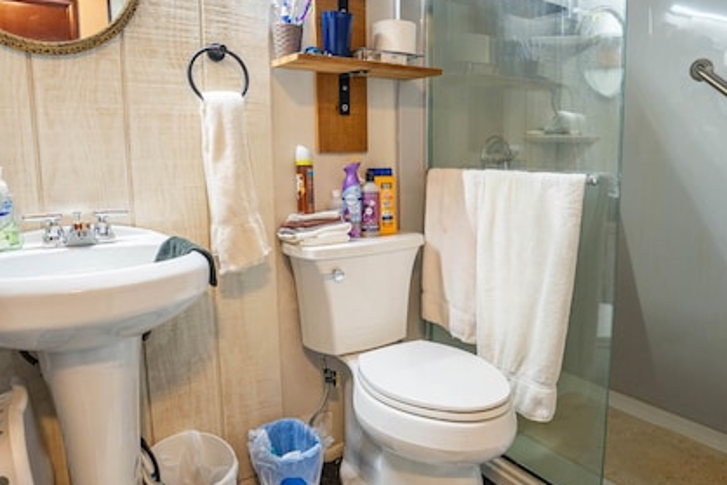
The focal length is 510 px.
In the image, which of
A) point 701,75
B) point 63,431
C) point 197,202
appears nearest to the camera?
point 63,431

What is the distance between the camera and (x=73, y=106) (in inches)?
50.0

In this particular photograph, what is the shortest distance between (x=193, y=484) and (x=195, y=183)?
83 centimetres

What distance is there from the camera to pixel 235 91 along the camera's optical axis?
4.73ft

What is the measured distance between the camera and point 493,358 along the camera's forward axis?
4.86ft

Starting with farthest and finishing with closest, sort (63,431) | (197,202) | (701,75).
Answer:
(701,75)
(197,202)
(63,431)

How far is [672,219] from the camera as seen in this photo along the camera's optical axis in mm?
1915

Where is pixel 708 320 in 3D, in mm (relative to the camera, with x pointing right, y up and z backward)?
(1309, -295, -1841)

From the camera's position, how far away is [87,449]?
3.72 ft

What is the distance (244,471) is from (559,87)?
4.79ft

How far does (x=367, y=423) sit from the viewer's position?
49.5 inches

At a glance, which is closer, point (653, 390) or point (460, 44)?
point (460, 44)

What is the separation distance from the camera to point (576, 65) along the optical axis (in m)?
1.28

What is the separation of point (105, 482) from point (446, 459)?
74 cm

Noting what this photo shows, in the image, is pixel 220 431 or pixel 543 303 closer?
pixel 543 303

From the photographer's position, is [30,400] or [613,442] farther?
[613,442]

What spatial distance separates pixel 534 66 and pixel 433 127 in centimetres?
45

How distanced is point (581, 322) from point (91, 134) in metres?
1.36

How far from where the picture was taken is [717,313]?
1815mm

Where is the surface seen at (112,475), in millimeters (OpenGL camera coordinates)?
(-538, -502, -1166)

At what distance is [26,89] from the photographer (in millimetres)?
1226

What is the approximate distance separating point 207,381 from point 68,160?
0.69 metres

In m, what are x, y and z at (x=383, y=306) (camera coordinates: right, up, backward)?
(0.07, -0.20, -1.57)
